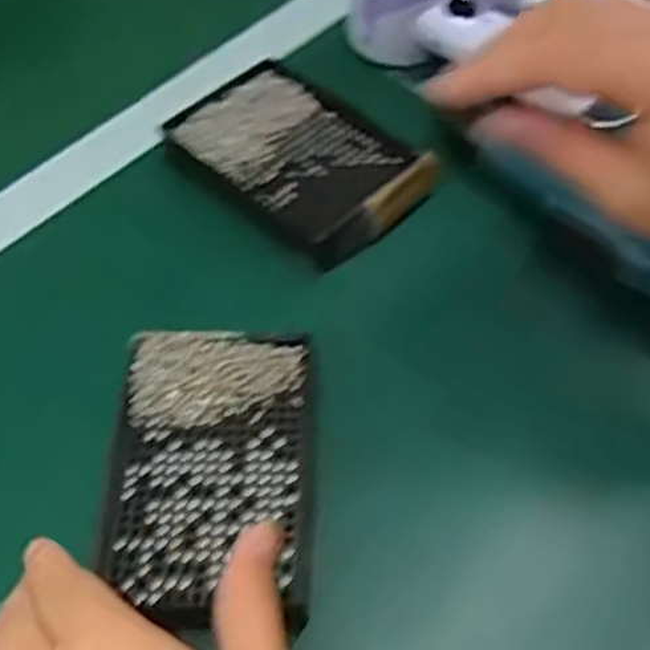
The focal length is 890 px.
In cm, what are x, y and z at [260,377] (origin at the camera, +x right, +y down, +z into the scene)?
(-3.0, 2.5, 42.5)

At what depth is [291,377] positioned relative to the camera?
16.78 inches

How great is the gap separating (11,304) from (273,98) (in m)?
0.202

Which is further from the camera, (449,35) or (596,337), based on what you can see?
(449,35)

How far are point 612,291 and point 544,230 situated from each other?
0.152 feet

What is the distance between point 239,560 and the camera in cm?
30.6

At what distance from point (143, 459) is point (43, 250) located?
0.649ft

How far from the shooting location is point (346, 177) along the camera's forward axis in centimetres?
51.4

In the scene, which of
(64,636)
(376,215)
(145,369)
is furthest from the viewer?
(376,215)

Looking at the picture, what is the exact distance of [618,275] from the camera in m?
0.440

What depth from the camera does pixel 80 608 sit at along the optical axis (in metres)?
0.281

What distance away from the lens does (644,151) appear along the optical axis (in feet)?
1.065

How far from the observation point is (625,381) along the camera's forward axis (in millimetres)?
459

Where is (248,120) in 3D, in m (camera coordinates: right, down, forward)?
(-0.044, -0.120, 0.538)

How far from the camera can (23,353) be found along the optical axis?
560 millimetres

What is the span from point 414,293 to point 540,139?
0.156 meters

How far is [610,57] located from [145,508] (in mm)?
261

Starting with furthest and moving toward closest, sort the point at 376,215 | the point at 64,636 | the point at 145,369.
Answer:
the point at 376,215 > the point at 145,369 > the point at 64,636

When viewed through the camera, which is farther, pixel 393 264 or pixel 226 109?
pixel 226 109

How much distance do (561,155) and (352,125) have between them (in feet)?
0.675

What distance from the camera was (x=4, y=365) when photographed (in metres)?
0.561

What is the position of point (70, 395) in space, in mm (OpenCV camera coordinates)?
(-158, 45, 564)
